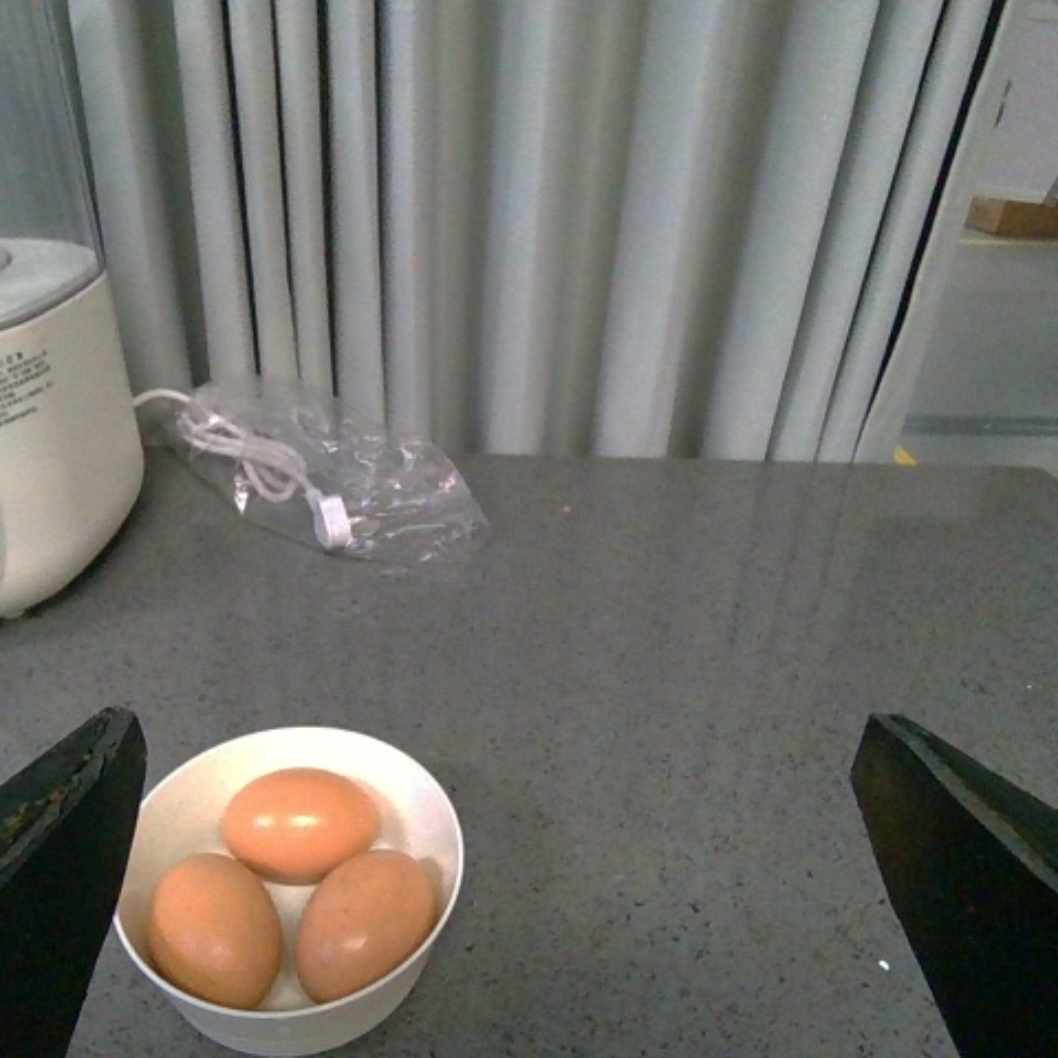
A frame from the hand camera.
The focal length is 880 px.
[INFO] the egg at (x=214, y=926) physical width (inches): 1.7
